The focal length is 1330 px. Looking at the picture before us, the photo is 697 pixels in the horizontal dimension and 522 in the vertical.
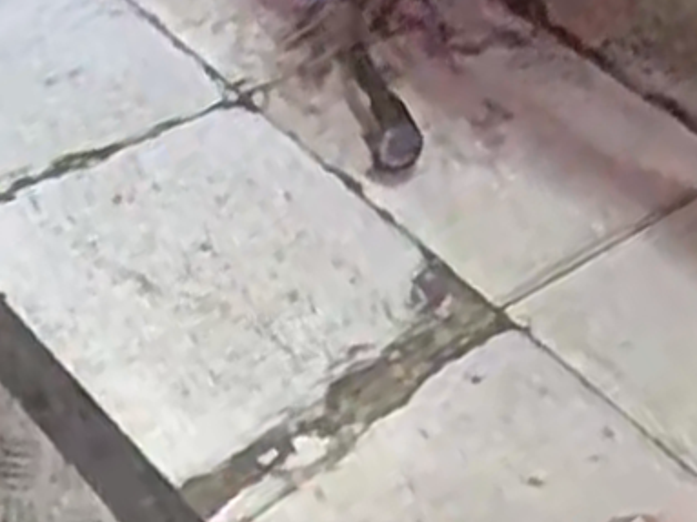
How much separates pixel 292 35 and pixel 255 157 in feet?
0.556

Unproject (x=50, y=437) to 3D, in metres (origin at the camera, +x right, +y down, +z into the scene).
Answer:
(-0.186, 0.110, 0.815)

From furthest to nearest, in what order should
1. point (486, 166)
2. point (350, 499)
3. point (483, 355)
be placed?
point (486, 166), point (483, 355), point (350, 499)

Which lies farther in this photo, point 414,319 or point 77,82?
point 77,82

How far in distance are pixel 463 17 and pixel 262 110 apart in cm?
24.1

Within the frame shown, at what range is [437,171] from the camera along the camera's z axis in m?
1.069

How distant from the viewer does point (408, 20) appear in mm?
1217

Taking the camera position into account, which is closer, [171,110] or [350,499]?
[350,499]

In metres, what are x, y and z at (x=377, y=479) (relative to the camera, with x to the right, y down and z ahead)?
(0.018, 0.138, 0.839)

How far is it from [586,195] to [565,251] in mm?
82

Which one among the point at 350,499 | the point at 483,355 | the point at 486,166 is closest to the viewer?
the point at 350,499

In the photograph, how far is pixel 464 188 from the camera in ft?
3.485

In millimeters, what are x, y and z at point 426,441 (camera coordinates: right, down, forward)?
(51, 118, 870)

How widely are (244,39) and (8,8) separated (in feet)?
0.683

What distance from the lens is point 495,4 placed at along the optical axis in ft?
4.160

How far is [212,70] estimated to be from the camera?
1129 millimetres

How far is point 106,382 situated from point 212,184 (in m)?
0.220

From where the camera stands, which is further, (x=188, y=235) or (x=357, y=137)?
(x=357, y=137)

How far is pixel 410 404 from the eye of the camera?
2.917 ft

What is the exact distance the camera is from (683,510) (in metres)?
0.865

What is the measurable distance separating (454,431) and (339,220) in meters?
0.207

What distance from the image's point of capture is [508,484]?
0.852 metres

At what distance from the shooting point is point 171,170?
3.400 ft
